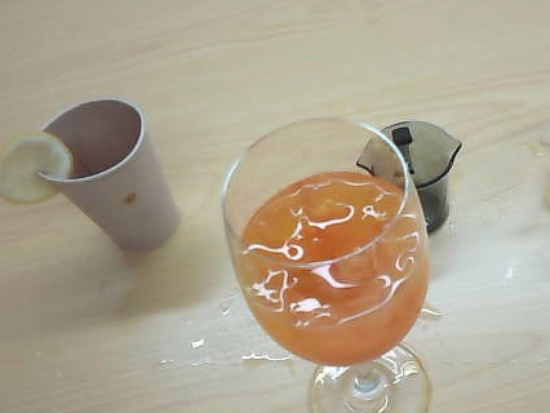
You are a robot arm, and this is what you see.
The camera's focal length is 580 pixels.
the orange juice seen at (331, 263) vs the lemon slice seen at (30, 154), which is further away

Of the orange juice seen at (331, 263) and the lemon slice seen at (30, 154), the one sitting further away is the lemon slice.

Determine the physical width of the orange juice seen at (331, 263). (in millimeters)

The real-world width of the orange juice seen at (331, 263) is close to 73mm.

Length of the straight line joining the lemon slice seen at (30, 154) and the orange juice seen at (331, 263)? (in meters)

distance from the lemon slice seen at (30, 154) to the orange juice seen at (331, 263) is roughly 0.26m

